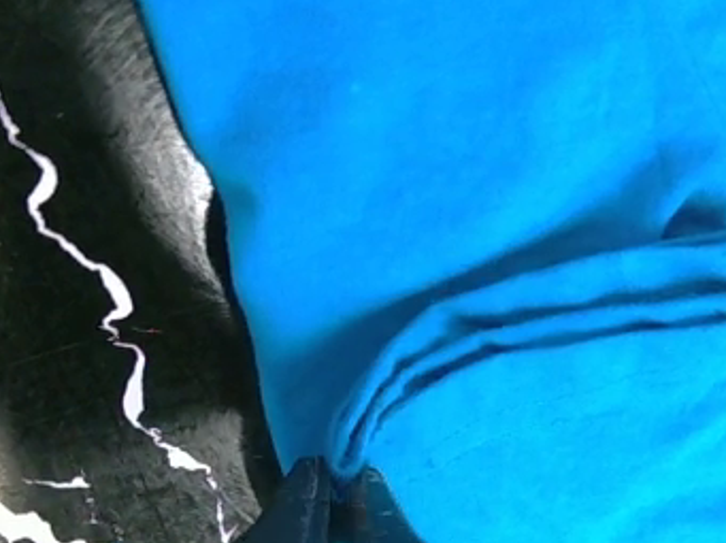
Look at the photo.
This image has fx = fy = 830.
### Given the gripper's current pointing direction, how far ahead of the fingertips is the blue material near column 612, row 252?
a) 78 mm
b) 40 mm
b)

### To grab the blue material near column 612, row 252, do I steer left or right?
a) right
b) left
a)

